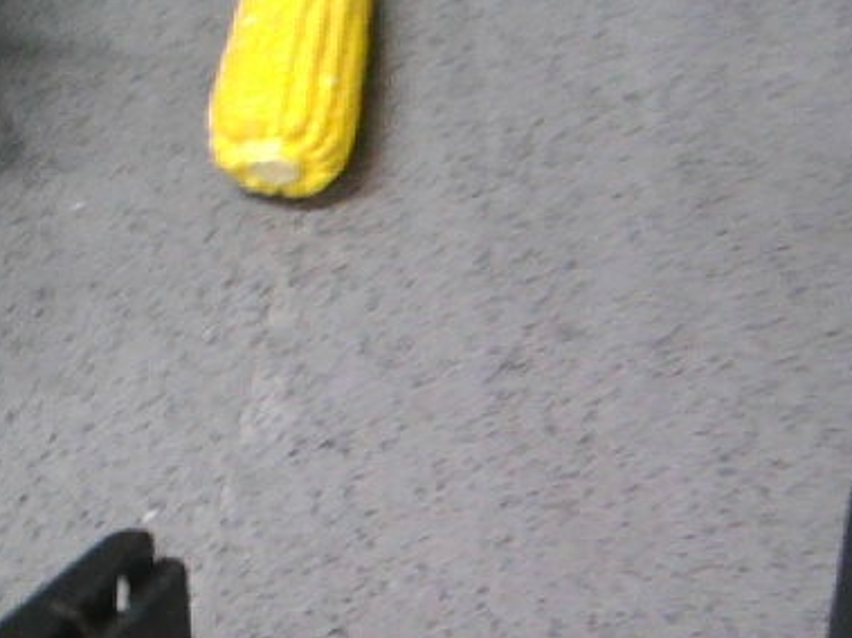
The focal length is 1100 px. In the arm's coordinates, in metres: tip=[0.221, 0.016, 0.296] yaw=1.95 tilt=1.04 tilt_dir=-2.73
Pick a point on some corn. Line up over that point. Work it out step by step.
Corn: pixel (293, 64)
Spot straight below the gripper: below the image
Gap right in the image: about -0.076 m
Gap up in the image: about 0.257 m
Image right, in the arm's axes = (cos(yaw), sin(yaw)) = (cos(1.95), sin(1.95)) = (-0.370, 0.929)
Image up, in the arm's axes = (-sin(yaw), cos(yaw)) = (-0.929, -0.370)
Move = gap right * image right + gap up * image up = -0.076 * (-0.370, 0.929) + 0.257 * (-0.929, -0.370) = (-0.211, -0.166) m
Goal = tip + move = (0.221, 0.016) + (-0.211, -0.166) = (0.010, -0.150) m
Distance to move = sqrt((-0.211)^2 + (-0.166)^2) = 0.268 m
Already lined up (within 0.02 m)? 0.268 >= 0.02, so no
